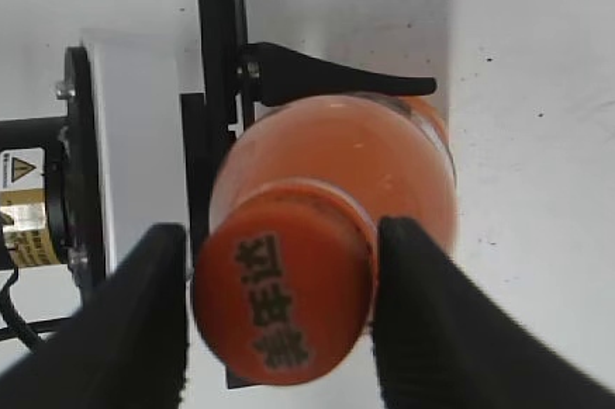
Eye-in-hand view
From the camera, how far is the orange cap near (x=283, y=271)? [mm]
105 millimetres.
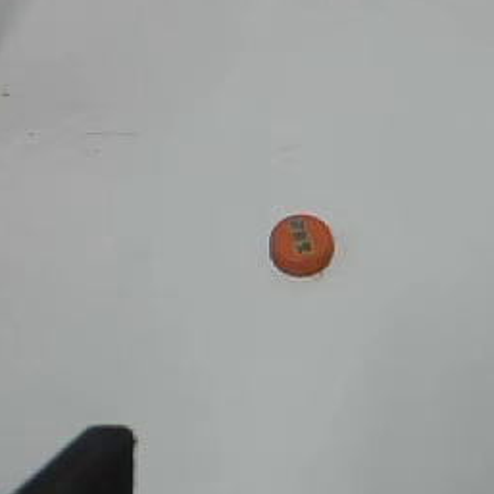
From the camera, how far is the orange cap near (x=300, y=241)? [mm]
420 millimetres.
